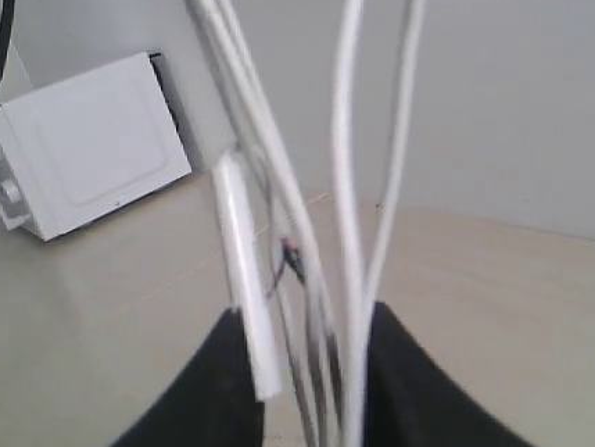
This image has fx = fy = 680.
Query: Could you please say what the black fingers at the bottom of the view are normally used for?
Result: Gripping and holding objects
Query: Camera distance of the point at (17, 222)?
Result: About 123.7cm from the camera.
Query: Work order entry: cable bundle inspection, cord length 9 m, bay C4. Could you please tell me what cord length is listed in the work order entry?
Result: The listed cord length is 9 m.
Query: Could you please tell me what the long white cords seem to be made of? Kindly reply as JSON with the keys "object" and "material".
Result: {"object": "long white cords", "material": "flexible plastic or rubber"}
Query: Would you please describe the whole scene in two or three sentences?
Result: Several pale, flexible lengths hang down through the middle of the view, with a slim white bar among them and dark gripper fingers at the bottom. Behind them is a plain beige surface that meets a light grey wall. A boxy white object sits at the left, appearing tilted because of the camera angle.
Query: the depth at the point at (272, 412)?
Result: 58.2cm.
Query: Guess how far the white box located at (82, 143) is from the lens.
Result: It's 119.8cm away.
